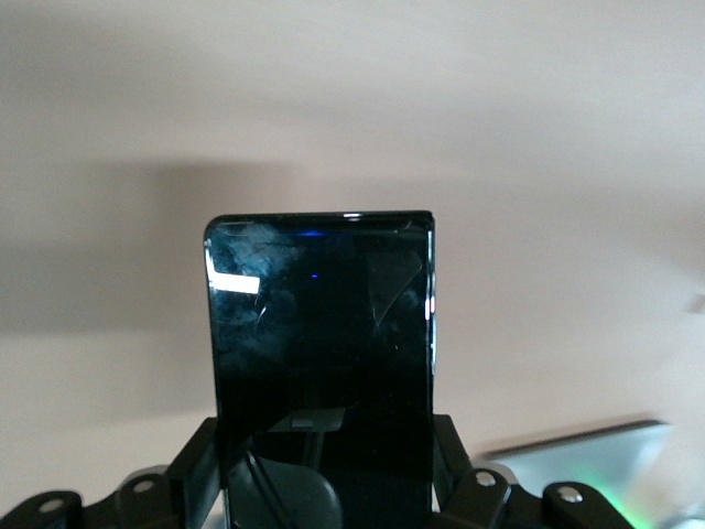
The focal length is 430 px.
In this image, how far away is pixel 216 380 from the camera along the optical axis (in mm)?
137

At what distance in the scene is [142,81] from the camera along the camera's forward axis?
0.190 meters

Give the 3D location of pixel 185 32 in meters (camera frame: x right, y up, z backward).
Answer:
(-0.075, 0.105, -0.187)

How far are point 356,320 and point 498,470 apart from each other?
5.8 centimetres

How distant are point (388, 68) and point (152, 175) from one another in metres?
0.133

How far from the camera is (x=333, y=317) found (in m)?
0.133

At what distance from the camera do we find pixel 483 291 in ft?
1.083

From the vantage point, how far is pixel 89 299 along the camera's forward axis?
226 millimetres

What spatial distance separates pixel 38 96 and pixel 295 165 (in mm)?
116

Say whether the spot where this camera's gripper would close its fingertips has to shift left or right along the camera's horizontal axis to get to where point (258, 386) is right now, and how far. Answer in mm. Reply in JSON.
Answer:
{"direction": "left", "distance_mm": 21}

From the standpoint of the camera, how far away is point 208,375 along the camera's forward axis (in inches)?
10.81

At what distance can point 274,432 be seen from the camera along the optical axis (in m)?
0.138

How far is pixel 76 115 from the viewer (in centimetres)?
18.7

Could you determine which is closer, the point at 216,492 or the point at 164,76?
the point at 216,492

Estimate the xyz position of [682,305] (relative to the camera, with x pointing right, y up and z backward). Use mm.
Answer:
(346, -39, -448)

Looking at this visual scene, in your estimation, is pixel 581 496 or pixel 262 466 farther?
pixel 262 466

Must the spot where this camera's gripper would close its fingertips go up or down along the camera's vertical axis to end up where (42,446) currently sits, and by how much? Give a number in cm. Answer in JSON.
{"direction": "down", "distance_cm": 4.5}

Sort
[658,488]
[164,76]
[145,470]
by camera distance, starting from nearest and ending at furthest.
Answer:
[145,470]
[164,76]
[658,488]

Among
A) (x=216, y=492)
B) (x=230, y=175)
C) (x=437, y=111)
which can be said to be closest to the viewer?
(x=216, y=492)

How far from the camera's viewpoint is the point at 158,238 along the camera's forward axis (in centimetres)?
22.4

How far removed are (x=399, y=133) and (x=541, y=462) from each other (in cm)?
41.6

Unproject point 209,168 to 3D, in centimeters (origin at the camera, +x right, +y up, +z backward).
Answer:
(-7.5, 5.2, -21.7)

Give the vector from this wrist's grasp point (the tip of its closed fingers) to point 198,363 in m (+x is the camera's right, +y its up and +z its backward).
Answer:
(-0.089, 0.003, -0.104)

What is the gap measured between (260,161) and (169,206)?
0.052m

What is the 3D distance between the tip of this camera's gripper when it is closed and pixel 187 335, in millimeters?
131

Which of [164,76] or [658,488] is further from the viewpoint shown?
[658,488]

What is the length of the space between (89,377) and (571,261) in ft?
1.167
